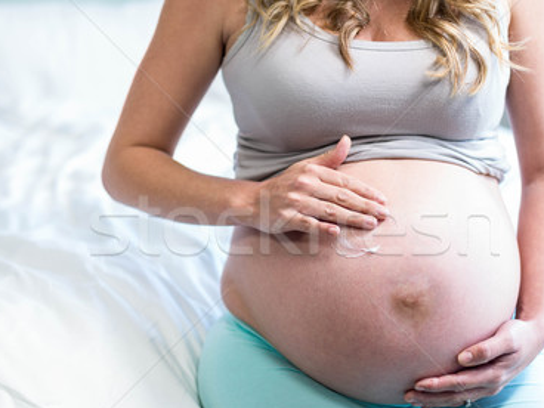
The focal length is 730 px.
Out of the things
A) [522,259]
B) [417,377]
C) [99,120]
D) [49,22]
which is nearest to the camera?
[417,377]

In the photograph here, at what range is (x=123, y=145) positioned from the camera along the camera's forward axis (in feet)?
2.99

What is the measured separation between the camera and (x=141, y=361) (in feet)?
2.93

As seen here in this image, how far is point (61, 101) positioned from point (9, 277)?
49.9 inches

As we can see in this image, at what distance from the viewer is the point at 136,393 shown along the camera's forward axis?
0.85 metres

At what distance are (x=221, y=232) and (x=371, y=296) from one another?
55 centimetres

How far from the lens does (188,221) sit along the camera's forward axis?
911 mm

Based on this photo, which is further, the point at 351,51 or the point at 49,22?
the point at 49,22

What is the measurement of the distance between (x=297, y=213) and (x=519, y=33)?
391mm

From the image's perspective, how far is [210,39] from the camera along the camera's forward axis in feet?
2.93

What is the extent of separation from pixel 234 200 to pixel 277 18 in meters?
0.22

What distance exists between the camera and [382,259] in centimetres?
79

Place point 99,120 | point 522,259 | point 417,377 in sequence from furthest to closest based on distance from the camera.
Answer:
point 99,120
point 522,259
point 417,377

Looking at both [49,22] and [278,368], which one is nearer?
[278,368]

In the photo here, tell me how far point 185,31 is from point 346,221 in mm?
311

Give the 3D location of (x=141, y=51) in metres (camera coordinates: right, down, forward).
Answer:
(-0.41, -0.48, 2.34)

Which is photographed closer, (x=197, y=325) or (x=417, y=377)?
(x=417, y=377)

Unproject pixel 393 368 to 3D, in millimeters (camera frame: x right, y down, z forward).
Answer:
(127, 172, 758)

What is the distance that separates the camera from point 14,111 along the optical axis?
2048mm

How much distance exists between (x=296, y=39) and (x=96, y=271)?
0.45 meters

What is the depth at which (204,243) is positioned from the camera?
1215mm

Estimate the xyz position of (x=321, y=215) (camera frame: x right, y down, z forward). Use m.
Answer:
(0.05, 0.01, 0.77)

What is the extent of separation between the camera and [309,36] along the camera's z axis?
0.85 m
